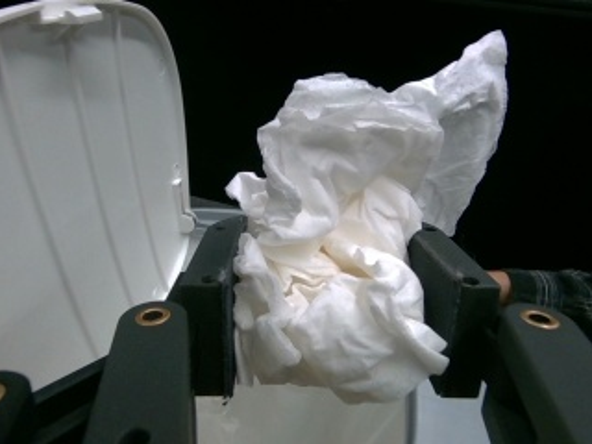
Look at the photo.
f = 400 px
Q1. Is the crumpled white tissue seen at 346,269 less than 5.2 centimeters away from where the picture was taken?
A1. no

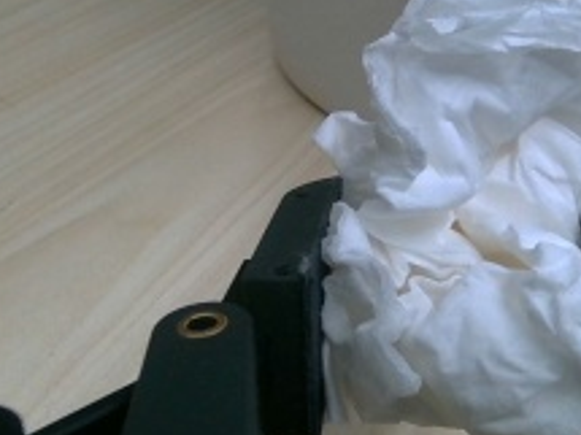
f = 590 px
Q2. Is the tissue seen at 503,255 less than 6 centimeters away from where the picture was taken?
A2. no

